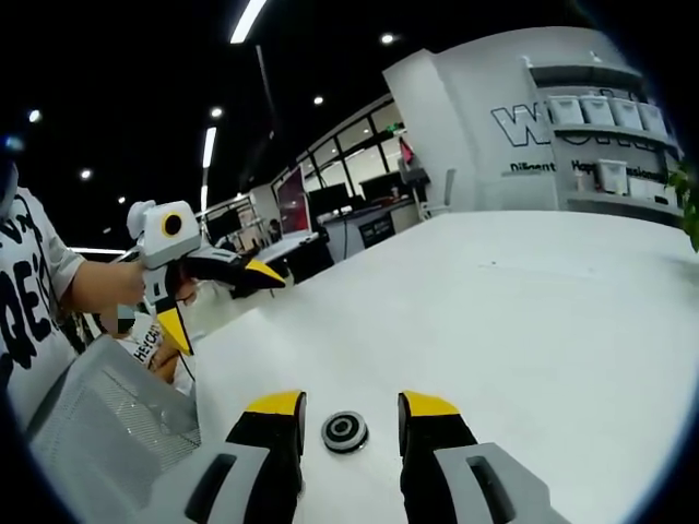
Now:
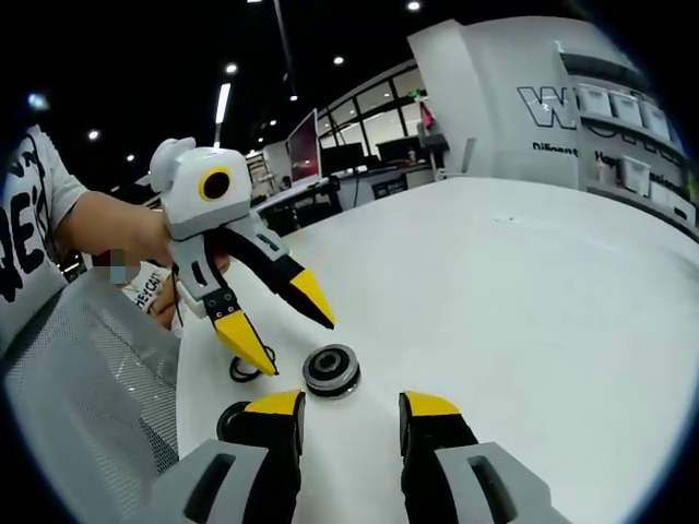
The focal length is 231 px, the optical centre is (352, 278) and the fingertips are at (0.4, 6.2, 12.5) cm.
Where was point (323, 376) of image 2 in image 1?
[338, 438]
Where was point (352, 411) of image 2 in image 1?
[361, 465]
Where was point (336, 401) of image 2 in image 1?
[348, 456]
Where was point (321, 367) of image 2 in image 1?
[336, 431]
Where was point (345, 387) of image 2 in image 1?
[356, 445]
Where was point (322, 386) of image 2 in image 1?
[337, 446]
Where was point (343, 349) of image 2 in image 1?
[353, 415]
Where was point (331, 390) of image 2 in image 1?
[344, 449]
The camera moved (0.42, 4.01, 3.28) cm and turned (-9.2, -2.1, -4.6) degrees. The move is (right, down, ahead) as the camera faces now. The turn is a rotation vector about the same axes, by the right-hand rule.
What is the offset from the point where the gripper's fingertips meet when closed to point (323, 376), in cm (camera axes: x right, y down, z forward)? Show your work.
Match in image 1: (338, 438)
Lens distortion: too large to triangulate
Depth by eye ≈ 15.2 cm
Right of the camera ≈ -2.0 cm
Down from the camera ≈ 6.9 cm
From the fingertips = (right, down, depth) − fingertips = (-2.0, 6.9, 15.2) − (0.4, 6.2, 12.5) = (-2.4, 0.7, 2.7) cm
Between the fingers? no
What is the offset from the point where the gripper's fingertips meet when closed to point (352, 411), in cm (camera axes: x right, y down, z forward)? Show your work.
Match in image 1: (361, 465)
Lens distortion: too large to triangulate
Depth by eye ≈ 14.1 cm
Right of the camera ≈ 0.0 cm
Down from the camera ≈ 9.2 cm
From the fingertips = (right, down, depth) − fingertips = (0.0, 9.2, 14.1) − (0.4, 6.2, 12.5) = (-0.4, 3.0, 1.6) cm
Between the fingers? no
